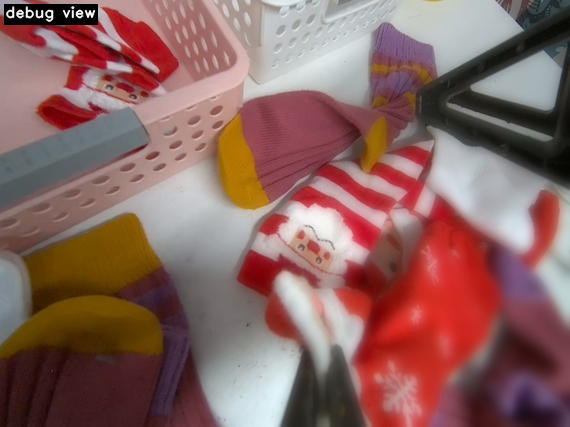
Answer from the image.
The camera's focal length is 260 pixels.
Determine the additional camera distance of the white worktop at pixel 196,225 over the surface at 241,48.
0.05 m
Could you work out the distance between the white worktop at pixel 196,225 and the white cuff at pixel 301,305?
0.13 m
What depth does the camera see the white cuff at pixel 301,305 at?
0.09 m
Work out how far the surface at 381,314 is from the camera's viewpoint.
0.15 m
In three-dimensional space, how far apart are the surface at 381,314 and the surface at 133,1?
0.31 m
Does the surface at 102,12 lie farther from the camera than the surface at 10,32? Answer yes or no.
yes
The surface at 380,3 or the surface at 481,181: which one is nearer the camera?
the surface at 481,181
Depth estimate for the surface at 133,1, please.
0.25 m
